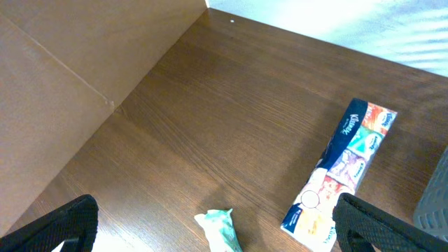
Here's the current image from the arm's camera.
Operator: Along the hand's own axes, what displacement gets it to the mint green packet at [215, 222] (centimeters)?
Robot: left by 1.5, down by 23.7 and forward by 19.7
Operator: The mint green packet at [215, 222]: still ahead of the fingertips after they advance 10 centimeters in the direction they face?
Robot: Yep.
